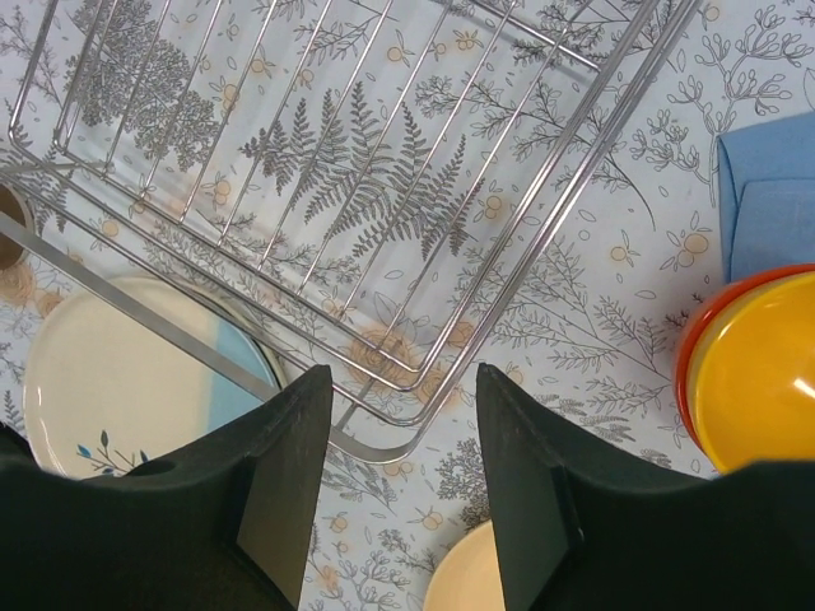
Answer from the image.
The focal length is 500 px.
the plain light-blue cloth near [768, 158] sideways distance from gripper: 19.4 cm right.
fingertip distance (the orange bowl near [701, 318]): 16.8 cm.
